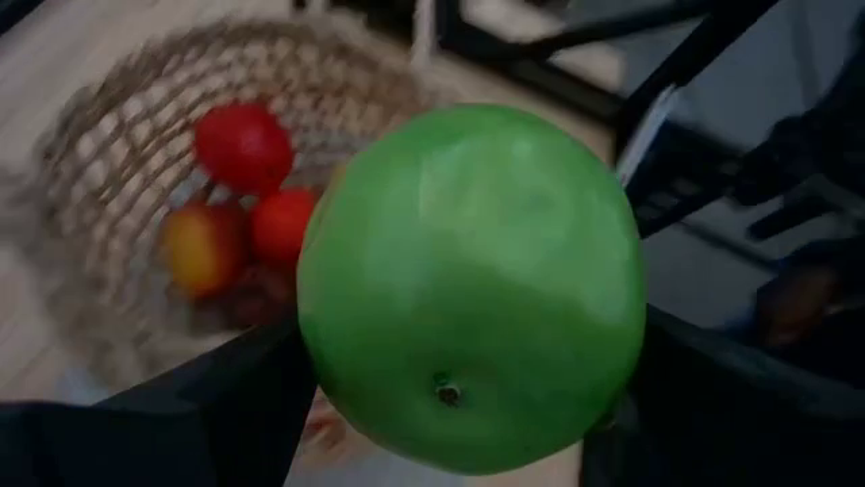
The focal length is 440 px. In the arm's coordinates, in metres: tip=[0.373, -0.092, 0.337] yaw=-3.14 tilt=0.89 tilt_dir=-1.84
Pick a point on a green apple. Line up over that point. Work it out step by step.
Green apple: pixel (471, 287)
Spot straight below the gripper: (476, 324)
Offset right in the picture ≈ -0.016 m
Offset up in the picture ≈ -0.007 m (as if seen from straight overhead; perspective puts the point's pixel above the landing spot)
Picture right, in the arm's axes = (cos(yaw), sin(yaw)) = (cos(-3.14), sin(-3.14)) = (-1.000, -0.002)
Picture up, in the arm's axes = (-sin(yaw), cos(yaw)) = (0.002, -1.000)
Move = offset right · picture right + offset up · picture up = -0.016 · (-1.000, -0.002) + (-0.007) · (0.002, -1.000) = (0.016, 0.007) m
New position = tip + move = (0.373, -0.092) + (0.016, 0.007) = (0.389, -0.085) m
Distance to move = √(0.016² + 0.007²) = 0.017 m
Lined up before moving (within 0.02 m)? 0.017 < 0.02, so yes
